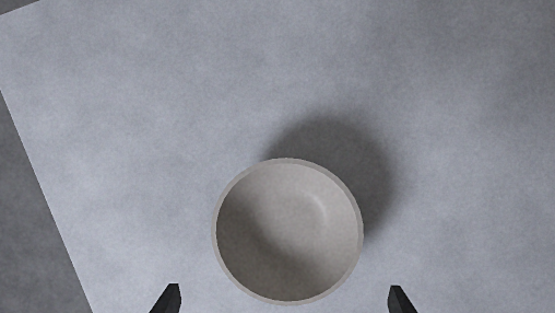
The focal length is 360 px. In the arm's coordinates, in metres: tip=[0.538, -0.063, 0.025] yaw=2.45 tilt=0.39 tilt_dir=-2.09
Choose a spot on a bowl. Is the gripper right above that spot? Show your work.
Bowl: pixel (286, 231)
Where the gripper would land: (295, 231)
Error right in the image ≈ -0.006 m
Error up in the image ≈ 0.000 m
Image right, in the arm's axes = (cos(yaw), sin(yaw)) = (cos(2.45), sin(2.45)) = (-0.770, 0.638)
Image up, in the arm's axes = (-sin(yaw), cos(yaw)) = (-0.638, -0.770)
Move = error right × image right + error up × image up = -0.006 × (-0.770, 0.638) + 0.000 × (-0.638, -0.770) = (0.005, -0.004) m
Target = tip + move = (0.538, -0.063) + (0.005, -0.004) = (0.543, -0.067) m
Distance to move = √(0.005² + (-0.004)²) = 0.006 m
Lined up (within 0.02 m)? 0.006 < 0.02, so yes
